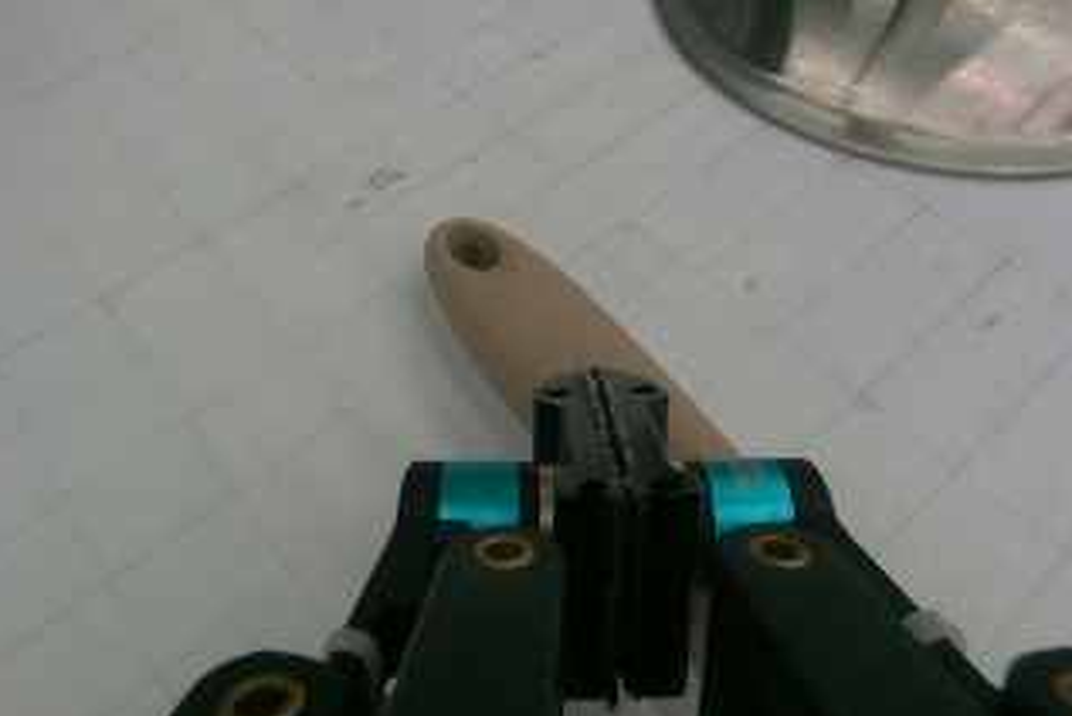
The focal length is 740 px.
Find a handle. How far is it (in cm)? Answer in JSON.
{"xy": [537, 330], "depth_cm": 11.1}
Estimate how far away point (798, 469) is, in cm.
7.7
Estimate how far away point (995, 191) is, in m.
0.155
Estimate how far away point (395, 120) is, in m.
0.177
